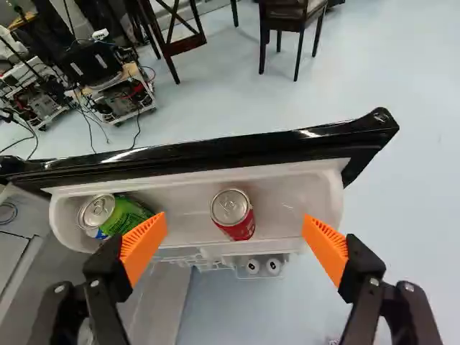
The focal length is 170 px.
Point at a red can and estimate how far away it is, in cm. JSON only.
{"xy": [232, 213], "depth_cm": 21.8}
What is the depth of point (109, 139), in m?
1.48
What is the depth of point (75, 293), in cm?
9.9
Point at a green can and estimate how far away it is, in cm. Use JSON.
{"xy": [117, 213], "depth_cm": 22.7}
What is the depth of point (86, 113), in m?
1.71
